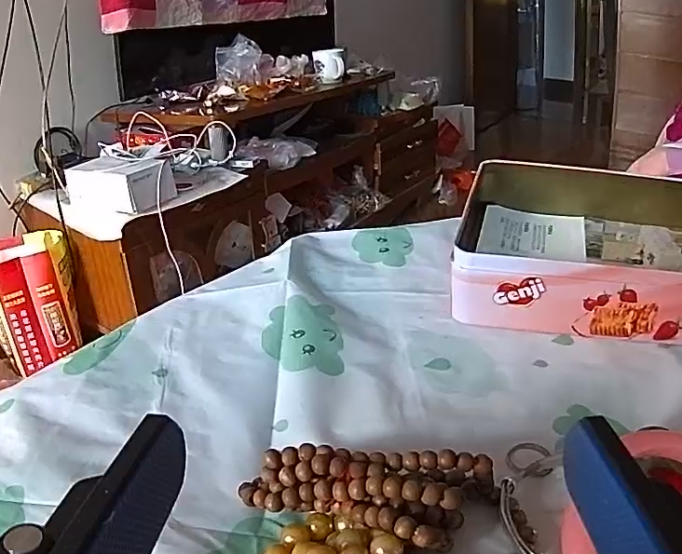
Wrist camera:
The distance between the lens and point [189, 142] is 53.9 inches.
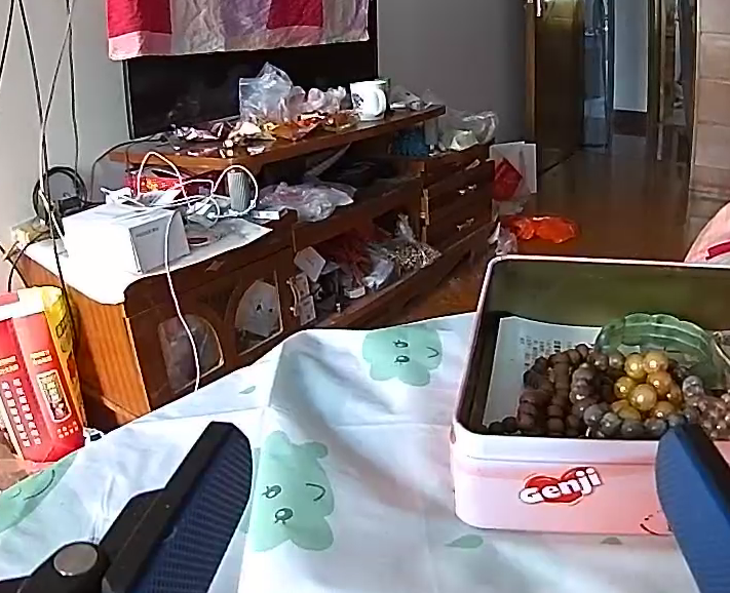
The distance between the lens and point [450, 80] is 100.4 inches.
